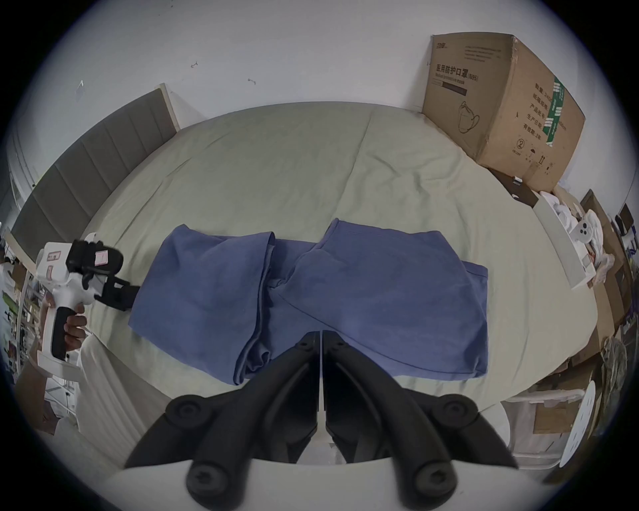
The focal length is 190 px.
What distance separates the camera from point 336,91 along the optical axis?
73.5 cm

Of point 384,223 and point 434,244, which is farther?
point 384,223

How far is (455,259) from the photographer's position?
0.202 meters

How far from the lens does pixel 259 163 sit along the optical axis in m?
0.377

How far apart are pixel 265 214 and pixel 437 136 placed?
0.668 meters

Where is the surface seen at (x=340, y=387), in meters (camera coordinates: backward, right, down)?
(-0.071, 0.010, 0.059)

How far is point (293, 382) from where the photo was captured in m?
0.062

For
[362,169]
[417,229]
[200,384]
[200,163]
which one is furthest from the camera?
[200,163]

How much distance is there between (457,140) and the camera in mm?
503

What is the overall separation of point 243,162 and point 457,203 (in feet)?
1.545

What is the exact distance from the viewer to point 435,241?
0.234 metres

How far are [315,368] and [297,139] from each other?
0.517m

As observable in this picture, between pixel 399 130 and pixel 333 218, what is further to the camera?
pixel 399 130

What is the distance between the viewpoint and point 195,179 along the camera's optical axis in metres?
0.369

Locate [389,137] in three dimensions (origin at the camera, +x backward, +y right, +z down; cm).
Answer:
(-45.7, 20.3, -34.5)

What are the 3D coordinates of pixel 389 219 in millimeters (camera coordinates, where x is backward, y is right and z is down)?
(-269, 106, -55)

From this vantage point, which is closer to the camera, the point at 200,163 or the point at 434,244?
the point at 434,244

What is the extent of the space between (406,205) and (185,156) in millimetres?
679

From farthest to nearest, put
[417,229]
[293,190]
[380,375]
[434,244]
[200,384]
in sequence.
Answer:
[293,190]
[417,229]
[434,244]
[200,384]
[380,375]

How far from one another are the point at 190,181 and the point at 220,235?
24.1cm

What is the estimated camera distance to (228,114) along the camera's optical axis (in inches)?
30.65

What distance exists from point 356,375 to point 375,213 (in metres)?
0.250

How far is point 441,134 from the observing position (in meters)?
0.536
